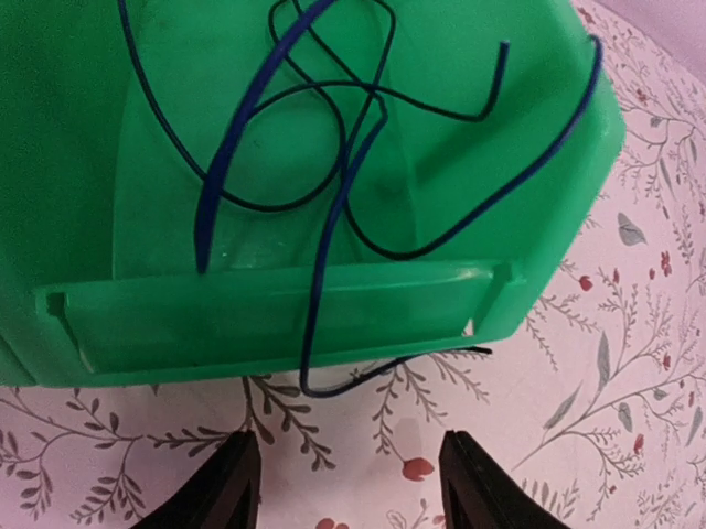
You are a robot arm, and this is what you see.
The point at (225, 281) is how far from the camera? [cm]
about 6.4 centimeters
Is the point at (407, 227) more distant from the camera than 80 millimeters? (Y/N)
Y
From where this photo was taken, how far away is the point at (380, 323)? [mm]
about 80 millimeters
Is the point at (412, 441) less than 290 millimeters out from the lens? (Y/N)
Y
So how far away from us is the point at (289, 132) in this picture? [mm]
about 120 millimeters
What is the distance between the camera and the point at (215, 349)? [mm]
about 71 millimeters
